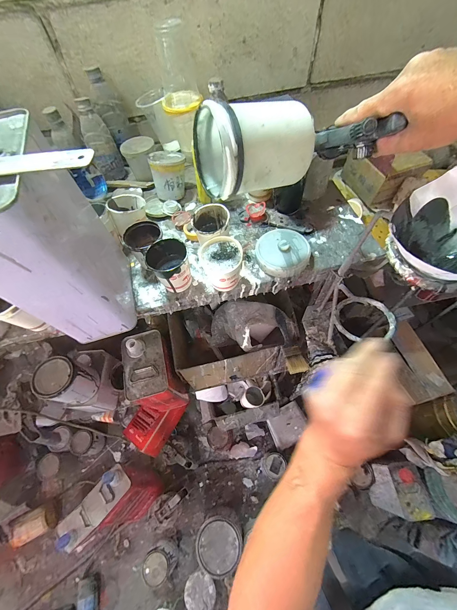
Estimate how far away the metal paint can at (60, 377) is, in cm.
67.9
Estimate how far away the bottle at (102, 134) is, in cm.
59.1
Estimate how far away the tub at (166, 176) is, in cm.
55.5
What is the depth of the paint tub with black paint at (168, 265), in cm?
44.0
